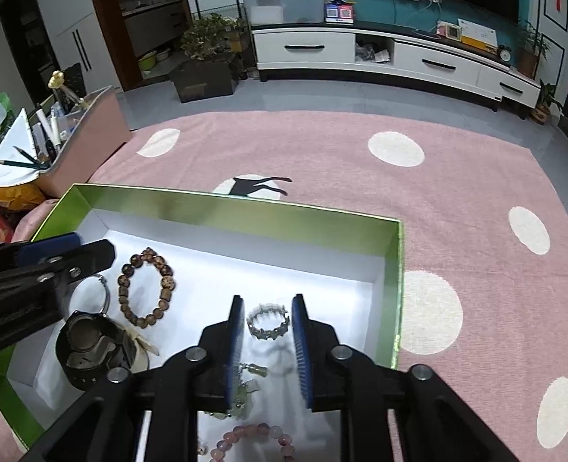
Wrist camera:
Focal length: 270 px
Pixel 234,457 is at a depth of 11.9cm.
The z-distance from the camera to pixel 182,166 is 30.3cm.
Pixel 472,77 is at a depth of 115.3cm.
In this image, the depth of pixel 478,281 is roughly 18.1cm.
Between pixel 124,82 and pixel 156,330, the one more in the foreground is pixel 156,330.
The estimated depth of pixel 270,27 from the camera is 121.6cm.
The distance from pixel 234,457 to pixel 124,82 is 280.7cm.
